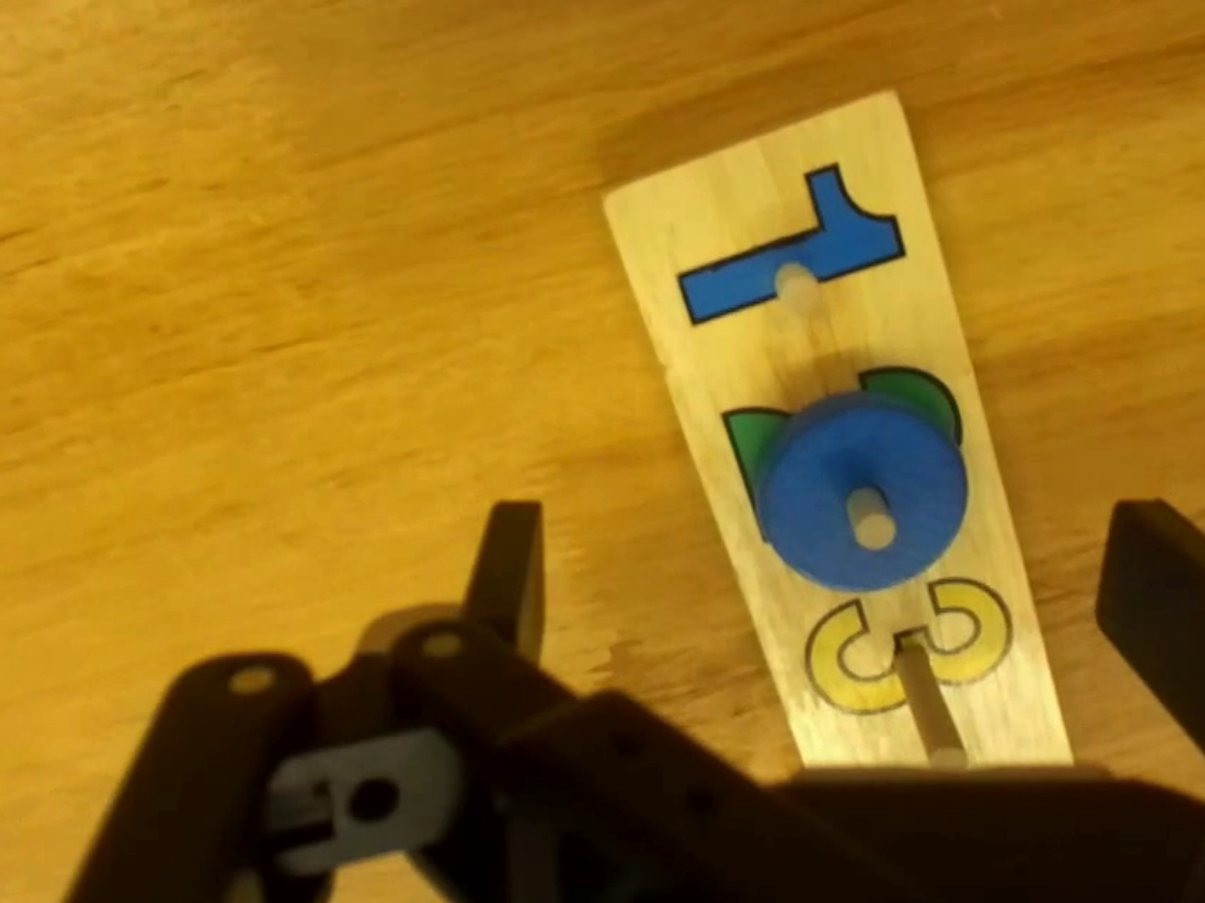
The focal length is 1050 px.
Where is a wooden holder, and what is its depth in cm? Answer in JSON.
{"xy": [753, 178], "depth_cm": 18.2}
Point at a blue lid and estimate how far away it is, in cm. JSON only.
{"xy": [810, 511], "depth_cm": 19.0}
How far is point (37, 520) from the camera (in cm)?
21.5
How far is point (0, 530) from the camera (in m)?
0.216
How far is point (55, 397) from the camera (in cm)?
20.6
